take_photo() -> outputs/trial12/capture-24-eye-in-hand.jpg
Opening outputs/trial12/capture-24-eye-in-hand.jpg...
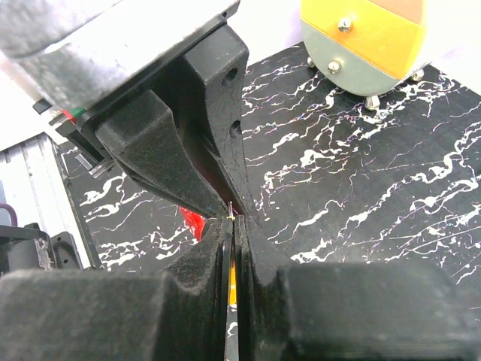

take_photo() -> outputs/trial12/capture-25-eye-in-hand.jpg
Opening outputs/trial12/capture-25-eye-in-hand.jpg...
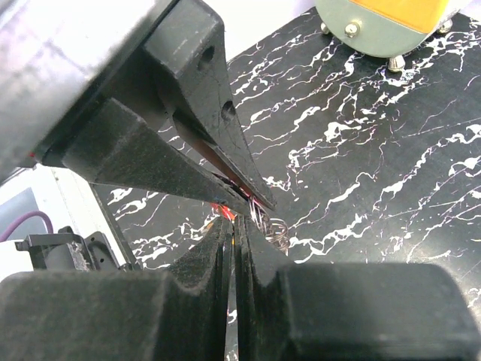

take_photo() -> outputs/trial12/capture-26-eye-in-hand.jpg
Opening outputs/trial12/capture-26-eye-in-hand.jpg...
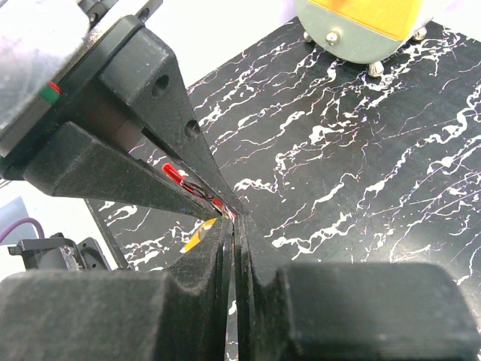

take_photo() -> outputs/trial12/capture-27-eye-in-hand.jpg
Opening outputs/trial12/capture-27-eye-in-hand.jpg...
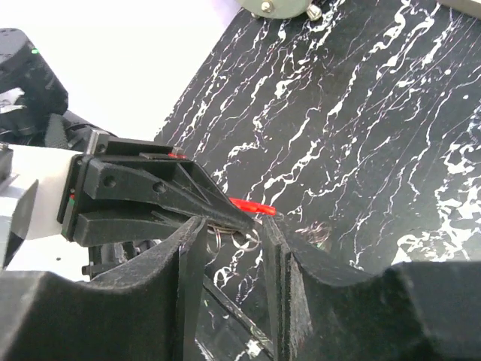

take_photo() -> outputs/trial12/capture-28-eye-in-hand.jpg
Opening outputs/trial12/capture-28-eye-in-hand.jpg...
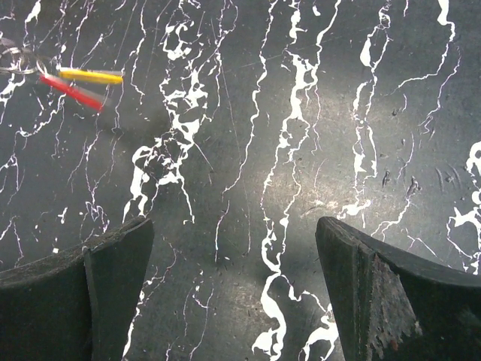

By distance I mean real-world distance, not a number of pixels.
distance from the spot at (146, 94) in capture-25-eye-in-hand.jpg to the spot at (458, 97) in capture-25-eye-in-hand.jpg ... 52 cm
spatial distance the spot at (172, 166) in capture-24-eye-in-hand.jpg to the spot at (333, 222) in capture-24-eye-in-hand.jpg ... 35 cm
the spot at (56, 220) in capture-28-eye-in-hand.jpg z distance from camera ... 29 cm
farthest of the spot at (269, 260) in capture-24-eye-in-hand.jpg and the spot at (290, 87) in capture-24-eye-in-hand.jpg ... The spot at (290, 87) in capture-24-eye-in-hand.jpg
